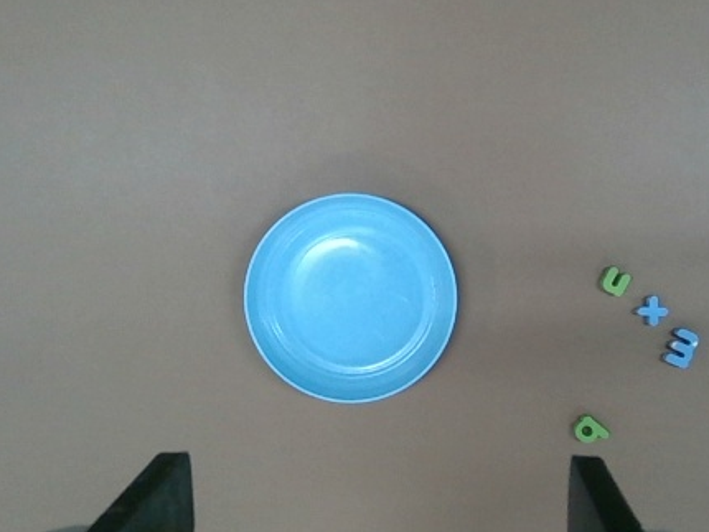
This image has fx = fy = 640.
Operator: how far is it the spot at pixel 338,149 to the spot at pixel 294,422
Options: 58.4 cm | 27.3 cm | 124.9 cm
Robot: 27.3 cm
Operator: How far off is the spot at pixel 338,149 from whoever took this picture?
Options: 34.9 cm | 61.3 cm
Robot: 61.3 cm
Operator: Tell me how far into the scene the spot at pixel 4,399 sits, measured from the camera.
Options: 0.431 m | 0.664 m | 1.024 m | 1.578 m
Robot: 0.664 m
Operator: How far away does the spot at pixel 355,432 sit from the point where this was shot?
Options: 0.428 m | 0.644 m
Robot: 0.644 m
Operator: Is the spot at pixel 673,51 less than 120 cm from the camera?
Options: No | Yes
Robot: Yes
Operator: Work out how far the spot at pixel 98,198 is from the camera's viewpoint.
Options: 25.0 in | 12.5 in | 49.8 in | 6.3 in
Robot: 25.0 in
